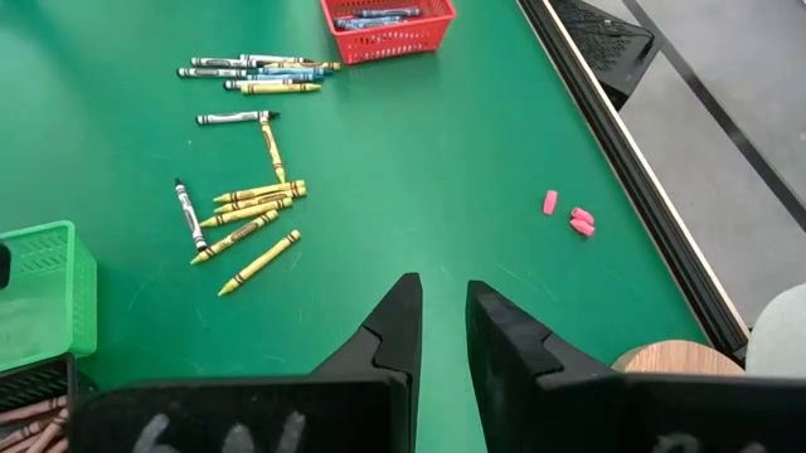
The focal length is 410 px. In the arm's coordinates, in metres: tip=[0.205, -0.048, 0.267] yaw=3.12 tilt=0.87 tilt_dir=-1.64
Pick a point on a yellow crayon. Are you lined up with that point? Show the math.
Yellow crayon: pixel (292, 238)
Where the gripper would land, going straight down: (403, 397)
Gap right in the image: about -0.110 m
Gap up in the image: about 0.143 m
Image right, in the arm's axes = (cos(yaw), sin(yaw)) = (cos(3.12), sin(3.12)) = (-1.000, 0.022)
Image up, in the arm's axes = (-sin(yaw), cos(yaw)) = (-0.022, -1.000)
Move = gap right * image right + gap up * image up = -0.110 * (-1.000, 0.022) + 0.143 * (-0.022, -1.000) = (0.107, -0.145) m
Goal = tip + move = (0.205, -0.048) + (0.107, -0.145) = (0.312, -0.193) m
Distance to move = sqrt(0.107^2 + (-0.145)^2) = 0.180 m
Lined up (within 0.02 m)? 0.180 >= 0.02, so no
